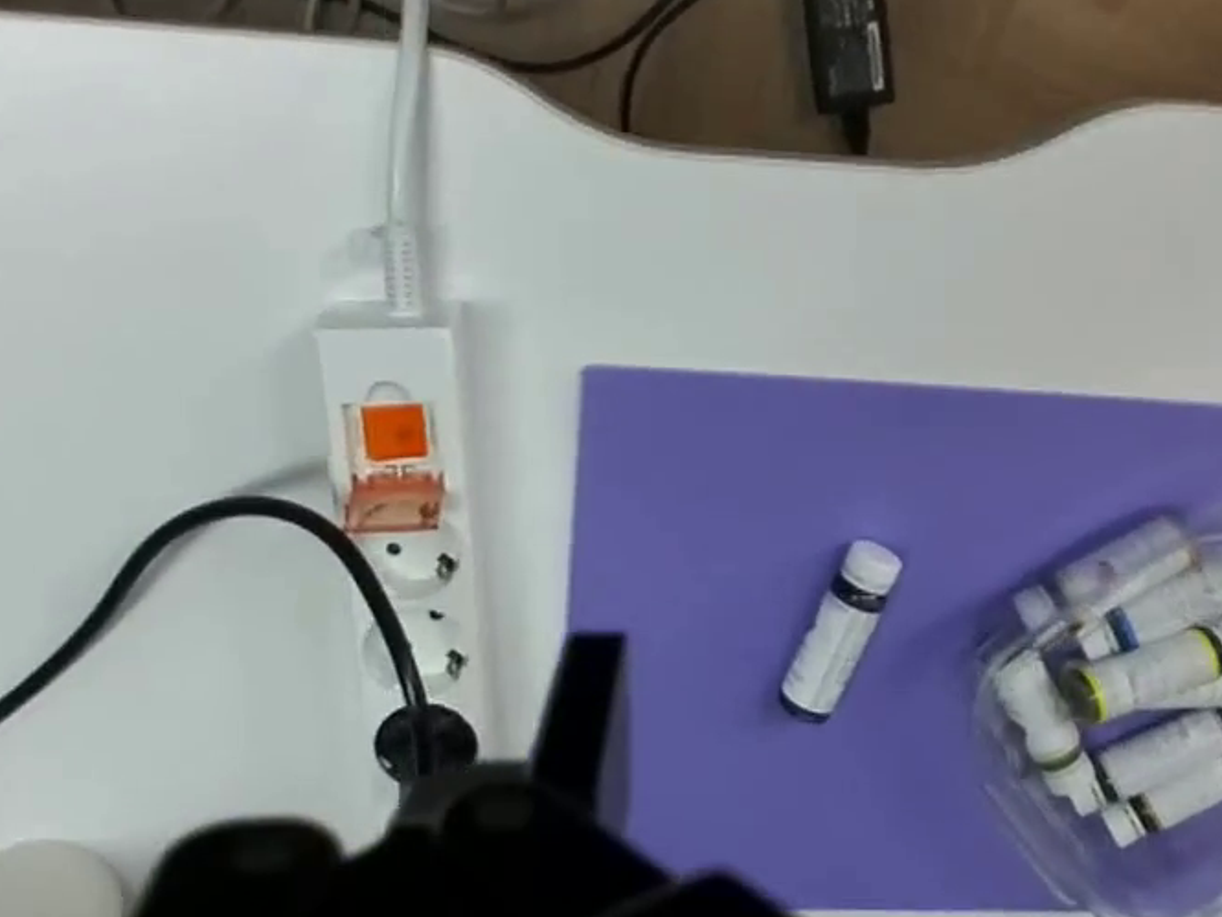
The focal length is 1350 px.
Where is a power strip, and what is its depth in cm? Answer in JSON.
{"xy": [430, 596], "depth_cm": 51.8}
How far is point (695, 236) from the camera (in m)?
0.501
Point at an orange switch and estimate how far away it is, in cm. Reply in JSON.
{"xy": [396, 432], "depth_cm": 48.1}
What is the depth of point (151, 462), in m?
0.510
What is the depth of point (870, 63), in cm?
120.2
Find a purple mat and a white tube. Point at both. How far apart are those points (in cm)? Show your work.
Purple mat: at (741, 491), depth ≈ 54.7 cm
White tube: at (846, 629), depth ≈ 55.8 cm
Offset in the image plane ≈ 7.1 cm
Depth offset = 55.8 - 54.7 = 1.1 cm
Total distance = √(offset in the image plane² + depth offset²) = √(7.1² + 1.1²) = 7.2 cm
